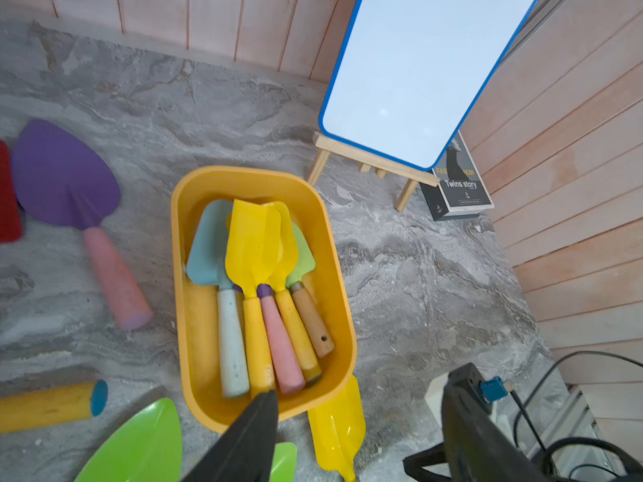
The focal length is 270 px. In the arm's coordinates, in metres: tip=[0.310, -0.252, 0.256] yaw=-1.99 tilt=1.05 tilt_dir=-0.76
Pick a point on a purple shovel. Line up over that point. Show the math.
Purple shovel: pixel (68, 191)
Where the gripper would land: (244, 400)
Offset right in the picture: about -0.196 m
Offset up in the picture: about 0.168 m
Picture right, in the arm's axes = (cos(yaw), sin(yaw)) = (cos(-1.99), sin(-1.99)) = (-0.407, -0.913)
Picture up, in the arm's axes = (-sin(yaw), cos(yaw)) = (0.913, -0.407)
Move = offset right * picture right + offset up * picture up = -0.196 * (-0.407, -0.913) + 0.168 * (0.913, -0.407) = (0.233, 0.111) m
Goal = tip + move = (0.310, -0.252) + (0.233, 0.111) = (0.543, -0.141) m
Length of the move = sqrt(0.233^2 + 0.111^2) = 0.258 m
Already lined up (within 0.02 m)? 0.258 >= 0.02, so no
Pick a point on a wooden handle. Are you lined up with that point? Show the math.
Wooden handle: pixel (322, 342)
Where the gripper would land: (244, 400)
Offset right in the picture: about 0.069 m
Offset up in the picture: about 0.055 m
Picture right, in the arm's axes = (cos(yaw), sin(yaw)) = (cos(-1.99), sin(-1.99)) = (-0.407, -0.913)
Picture up, in the arm's axes = (-sin(yaw), cos(yaw)) = (0.913, -0.407)
Move = offset right * picture right + offset up * picture up = 0.069 * (-0.407, -0.913) + 0.055 * (0.913, -0.407) = (0.022, -0.085) m
Goal = tip + move = (0.310, -0.252) + (0.022, -0.085) = (0.332, -0.337) m
Length of the move = sqrt(0.022^2 + (-0.085)^2) = 0.088 m
Lined up (within 0.02 m)? 0.088 >= 0.02, so no
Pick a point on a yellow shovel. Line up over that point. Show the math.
Yellow shovel: pixel (338, 429)
Where the gripper would land: (244, 400)
Offset right in the picture: about 0.104 m
Offset up in the picture: about -0.027 m
Picture right, in the arm's axes = (cos(yaw), sin(yaw)) = (cos(-1.99), sin(-1.99)) = (-0.407, -0.913)
Picture up, in the arm's axes = (-sin(yaw), cos(yaw)) = (0.913, -0.407)
Move = offset right * picture right + offset up * picture up = 0.104 * (-0.407, -0.913) + (-0.027) * (0.913, -0.407) = (-0.067, -0.084) m
Goal = tip + move = (0.310, -0.252) + (-0.067, -0.084) = (0.243, -0.336) m
Length of the move = sqrt((-0.067)^2 + (-0.084)^2) = 0.107 m
Already lined up (within 0.02 m)? 0.107 >= 0.02, so no
